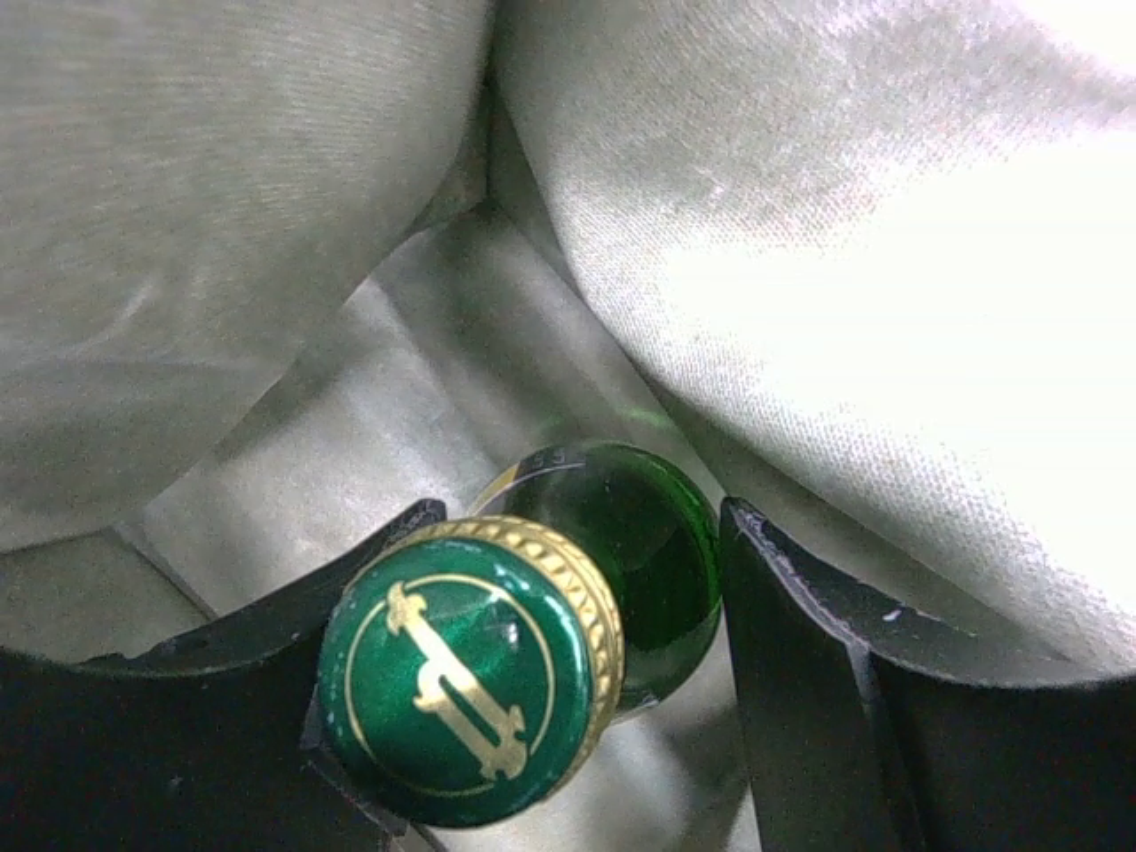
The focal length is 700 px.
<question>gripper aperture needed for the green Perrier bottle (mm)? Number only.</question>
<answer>28</answer>
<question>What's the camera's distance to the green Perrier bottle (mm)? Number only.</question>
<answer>69</answer>
